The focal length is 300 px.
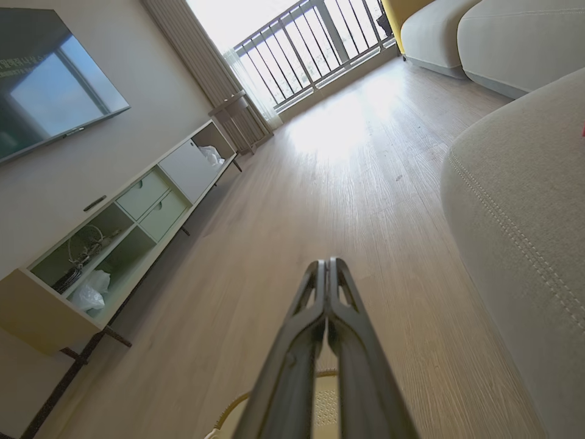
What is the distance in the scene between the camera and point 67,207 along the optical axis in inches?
63.23

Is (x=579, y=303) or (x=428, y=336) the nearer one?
(x=579, y=303)

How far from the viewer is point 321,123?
241.7 centimetres

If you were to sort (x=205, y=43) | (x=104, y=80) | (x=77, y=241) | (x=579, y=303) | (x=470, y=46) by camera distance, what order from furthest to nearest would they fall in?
(x=205, y=43) > (x=104, y=80) > (x=77, y=241) > (x=470, y=46) > (x=579, y=303)

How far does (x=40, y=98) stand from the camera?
1638 millimetres

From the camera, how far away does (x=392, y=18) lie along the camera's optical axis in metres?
2.228

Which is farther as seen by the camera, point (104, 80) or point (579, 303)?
point (104, 80)

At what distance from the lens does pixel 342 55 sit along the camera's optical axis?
314.1 cm

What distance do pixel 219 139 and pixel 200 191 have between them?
0.694 metres

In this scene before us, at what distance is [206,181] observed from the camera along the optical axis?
207.2cm

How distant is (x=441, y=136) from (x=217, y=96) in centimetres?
257.6

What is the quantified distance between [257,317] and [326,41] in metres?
3.090

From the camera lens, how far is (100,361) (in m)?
1.357

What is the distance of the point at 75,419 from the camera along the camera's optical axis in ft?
3.686

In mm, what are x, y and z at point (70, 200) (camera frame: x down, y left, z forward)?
(-95, 1128, 1636)

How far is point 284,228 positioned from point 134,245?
30.92 inches

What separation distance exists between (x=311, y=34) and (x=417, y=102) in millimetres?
2014

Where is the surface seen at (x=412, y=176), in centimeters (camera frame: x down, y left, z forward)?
(-15.6, -43.6, 105.4)

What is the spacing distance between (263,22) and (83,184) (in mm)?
2404

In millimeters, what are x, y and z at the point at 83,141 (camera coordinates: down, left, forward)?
(-450, 1192, 1832)

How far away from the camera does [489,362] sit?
47.8 centimetres

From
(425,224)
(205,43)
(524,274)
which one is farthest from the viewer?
(205,43)

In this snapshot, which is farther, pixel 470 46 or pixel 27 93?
pixel 27 93
